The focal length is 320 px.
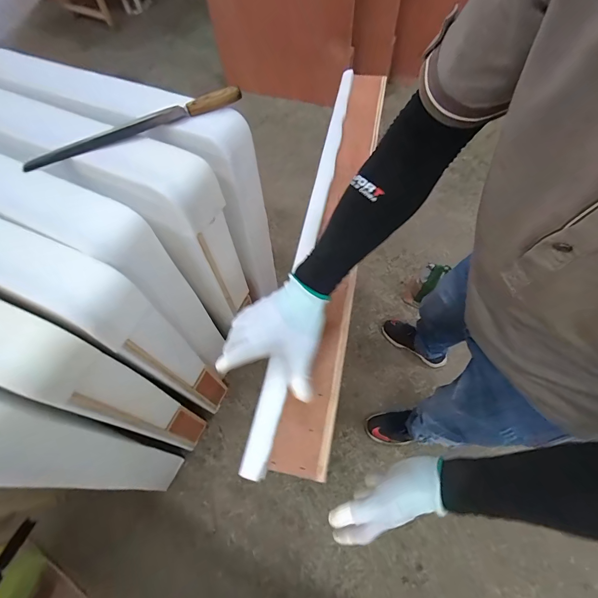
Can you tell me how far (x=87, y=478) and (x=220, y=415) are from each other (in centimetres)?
57.6

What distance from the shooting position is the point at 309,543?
3.479 ft

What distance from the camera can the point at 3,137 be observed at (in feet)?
2.427

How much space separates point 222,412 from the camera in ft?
4.112

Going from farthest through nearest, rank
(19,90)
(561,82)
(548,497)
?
(19,90)
(548,497)
(561,82)

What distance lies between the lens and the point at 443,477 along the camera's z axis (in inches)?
14.52

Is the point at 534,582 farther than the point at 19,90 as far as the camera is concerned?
Yes

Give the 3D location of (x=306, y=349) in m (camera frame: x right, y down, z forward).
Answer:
(0.010, 0.062, 0.394)

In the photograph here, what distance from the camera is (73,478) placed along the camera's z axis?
0.653m

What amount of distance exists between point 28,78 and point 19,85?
1.97 inches

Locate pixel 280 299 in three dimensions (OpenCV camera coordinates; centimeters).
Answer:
(-2.4, 0.1, 42.5)

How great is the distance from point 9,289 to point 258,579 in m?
1.085

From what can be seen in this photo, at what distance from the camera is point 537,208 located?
230mm

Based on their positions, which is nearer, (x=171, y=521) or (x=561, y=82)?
(x=561, y=82)

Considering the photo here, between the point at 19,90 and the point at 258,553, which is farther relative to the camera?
the point at 258,553

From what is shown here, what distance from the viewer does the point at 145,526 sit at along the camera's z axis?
1.069 meters

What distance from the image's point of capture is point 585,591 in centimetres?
96.3

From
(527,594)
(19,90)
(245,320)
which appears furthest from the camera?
(527,594)

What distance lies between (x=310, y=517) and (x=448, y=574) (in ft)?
1.473

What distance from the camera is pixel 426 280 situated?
1.275 meters

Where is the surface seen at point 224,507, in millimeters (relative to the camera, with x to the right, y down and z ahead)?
(-256, 715, 1110)

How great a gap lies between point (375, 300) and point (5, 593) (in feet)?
4.749

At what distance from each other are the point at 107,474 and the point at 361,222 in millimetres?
819
